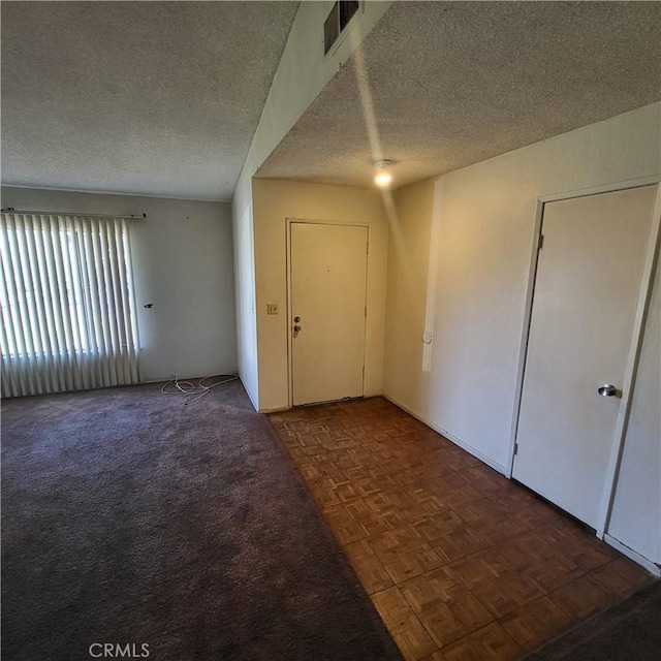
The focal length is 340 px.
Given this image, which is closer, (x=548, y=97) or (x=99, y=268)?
(x=548, y=97)

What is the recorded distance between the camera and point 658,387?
1674 mm

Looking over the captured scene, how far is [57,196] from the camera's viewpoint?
3.88m

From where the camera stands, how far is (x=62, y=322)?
157 inches

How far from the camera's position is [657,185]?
1.64m

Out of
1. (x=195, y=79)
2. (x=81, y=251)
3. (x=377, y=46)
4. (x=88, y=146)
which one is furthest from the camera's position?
(x=81, y=251)

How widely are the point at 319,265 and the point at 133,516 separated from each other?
8.49ft

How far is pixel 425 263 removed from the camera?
127 inches

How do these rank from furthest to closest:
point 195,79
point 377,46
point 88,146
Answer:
point 88,146, point 195,79, point 377,46

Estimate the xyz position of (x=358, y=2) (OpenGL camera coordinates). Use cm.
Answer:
(9, 110, -113)

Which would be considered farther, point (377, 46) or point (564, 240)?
point (564, 240)

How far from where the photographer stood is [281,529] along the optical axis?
1969 mm

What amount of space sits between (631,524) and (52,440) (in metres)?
4.24

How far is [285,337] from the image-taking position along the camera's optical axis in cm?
351

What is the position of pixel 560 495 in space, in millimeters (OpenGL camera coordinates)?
(1472, -1056, -2162)

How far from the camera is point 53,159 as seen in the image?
9.54 feet

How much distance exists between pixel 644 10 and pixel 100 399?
4986mm

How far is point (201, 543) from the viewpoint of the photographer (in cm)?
187

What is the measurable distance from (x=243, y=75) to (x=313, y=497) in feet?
8.56

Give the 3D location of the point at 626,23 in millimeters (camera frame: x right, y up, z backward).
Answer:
(945, 982, -1078)

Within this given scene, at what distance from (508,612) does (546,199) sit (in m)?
2.26

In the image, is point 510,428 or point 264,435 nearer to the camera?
point 510,428

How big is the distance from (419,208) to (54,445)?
3.91 metres
